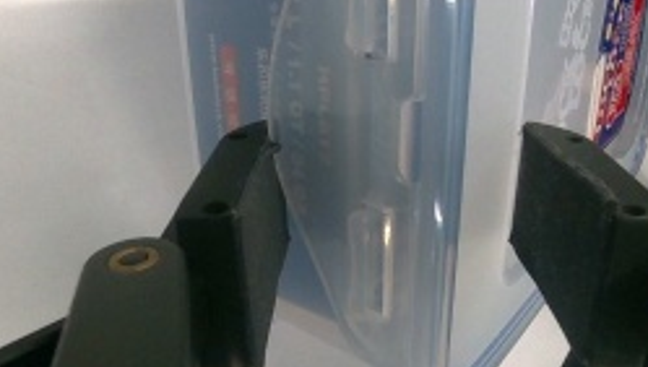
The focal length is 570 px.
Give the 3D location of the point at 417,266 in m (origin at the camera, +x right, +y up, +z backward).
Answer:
(0.016, -0.014, -0.095)

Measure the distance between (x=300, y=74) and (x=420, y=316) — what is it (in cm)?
4.6

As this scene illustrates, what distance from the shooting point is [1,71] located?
12.5cm

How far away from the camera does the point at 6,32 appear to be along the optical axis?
0.419 ft

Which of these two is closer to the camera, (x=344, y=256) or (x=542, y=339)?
(x=344, y=256)

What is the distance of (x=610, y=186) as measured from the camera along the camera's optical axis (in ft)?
0.261

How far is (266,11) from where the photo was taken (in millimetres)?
99

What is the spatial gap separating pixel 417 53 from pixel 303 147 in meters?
0.027

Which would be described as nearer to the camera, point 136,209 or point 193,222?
point 193,222

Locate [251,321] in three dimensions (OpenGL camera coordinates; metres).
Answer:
(-0.010, -0.020, -0.083)

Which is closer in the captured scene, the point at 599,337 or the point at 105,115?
the point at 599,337

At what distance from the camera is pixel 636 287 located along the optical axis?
75mm

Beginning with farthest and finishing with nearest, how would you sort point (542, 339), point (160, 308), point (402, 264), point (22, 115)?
point (542, 339), point (22, 115), point (402, 264), point (160, 308)

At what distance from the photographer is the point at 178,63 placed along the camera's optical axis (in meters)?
0.156

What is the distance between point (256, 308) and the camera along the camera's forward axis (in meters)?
0.085

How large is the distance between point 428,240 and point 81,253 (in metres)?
0.077

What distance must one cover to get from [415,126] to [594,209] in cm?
2.9

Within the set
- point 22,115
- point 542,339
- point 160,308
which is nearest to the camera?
point 160,308

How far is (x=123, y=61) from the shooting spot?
0.475 feet

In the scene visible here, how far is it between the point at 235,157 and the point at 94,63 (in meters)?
0.064

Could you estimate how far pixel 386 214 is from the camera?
0.095m

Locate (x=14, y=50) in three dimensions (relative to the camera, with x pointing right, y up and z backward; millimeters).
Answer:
(-67, 29, -128)
